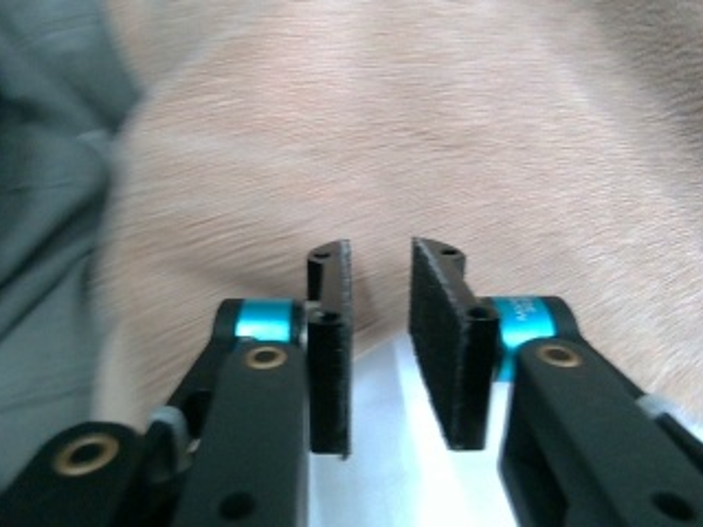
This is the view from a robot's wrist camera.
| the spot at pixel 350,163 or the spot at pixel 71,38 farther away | the spot at pixel 71,38 |
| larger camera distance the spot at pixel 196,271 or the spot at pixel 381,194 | the spot at pixel 381,194 |
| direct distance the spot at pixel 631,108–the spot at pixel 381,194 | 107 mm |
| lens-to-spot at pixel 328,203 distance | 139 mm |
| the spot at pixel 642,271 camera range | 162 mm |
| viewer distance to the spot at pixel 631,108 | 181 mm |
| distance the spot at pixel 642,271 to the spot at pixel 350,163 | 103 mm |
